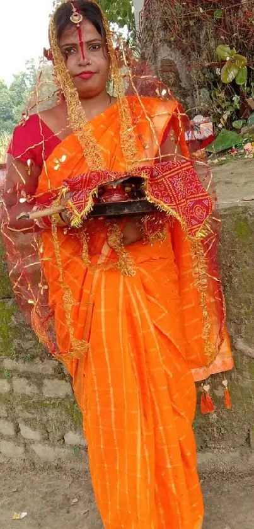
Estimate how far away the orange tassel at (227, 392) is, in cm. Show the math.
Endpoints: (225, 379), (228, 409)
Real size ≈ 14.5 cm
Apparent size = √((228 − 225)² + (409 − 379)²) = 30 px
Focal length ≈ 480 px
Depth = focal length × real size / apparent size = 480 × 14.5 / 30 = 232.0 cm
